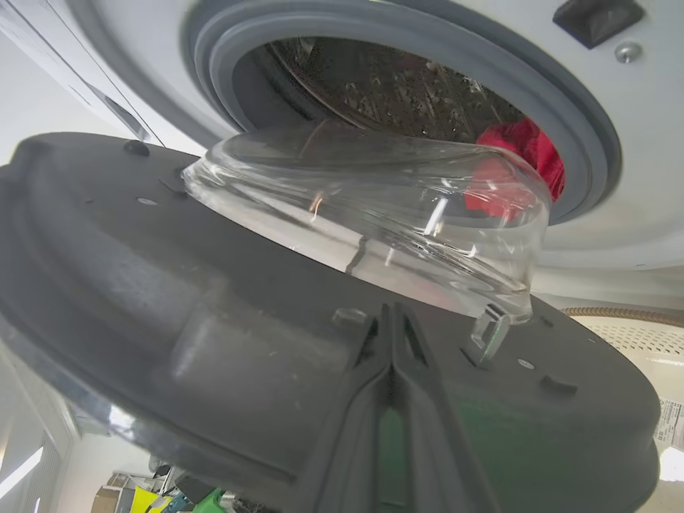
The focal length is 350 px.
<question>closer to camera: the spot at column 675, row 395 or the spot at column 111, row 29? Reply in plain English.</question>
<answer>Of the two, the spot at column 675, row 395 and the spot at column 111, row 29, the one nearest the camera is the spot at column 111, row 29.</answer>
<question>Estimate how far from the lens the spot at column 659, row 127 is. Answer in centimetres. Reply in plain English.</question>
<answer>The depth of the spot at column 659, row 127 is 14.0 centimetres.</answer>
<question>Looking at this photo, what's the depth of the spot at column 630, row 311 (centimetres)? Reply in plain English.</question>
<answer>The spot at column 630, row 311 lies at roughly 32.0 centimetres from the camera.</answer>
